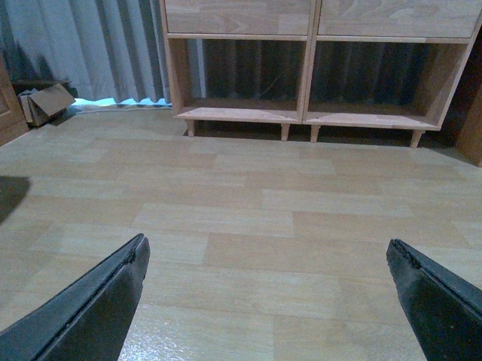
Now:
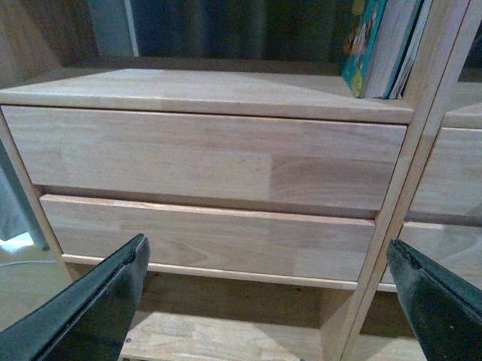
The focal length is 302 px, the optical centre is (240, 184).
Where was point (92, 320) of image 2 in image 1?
on the gripper
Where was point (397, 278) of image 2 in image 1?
on the gripper
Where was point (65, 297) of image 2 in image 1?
on the gripper
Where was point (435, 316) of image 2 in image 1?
on the gripper
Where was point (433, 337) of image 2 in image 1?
on the gripper
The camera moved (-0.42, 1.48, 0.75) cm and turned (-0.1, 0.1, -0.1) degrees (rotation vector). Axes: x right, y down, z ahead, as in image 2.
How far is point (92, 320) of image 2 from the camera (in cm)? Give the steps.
In image 1: it moves with the camera, so can't triangulate
Depth by eye ≈ 6.9 cm
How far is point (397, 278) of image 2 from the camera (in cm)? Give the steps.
In image 1: it moves with the camera, so can't triangulate
Depth by eye ≈ 9.7 cm
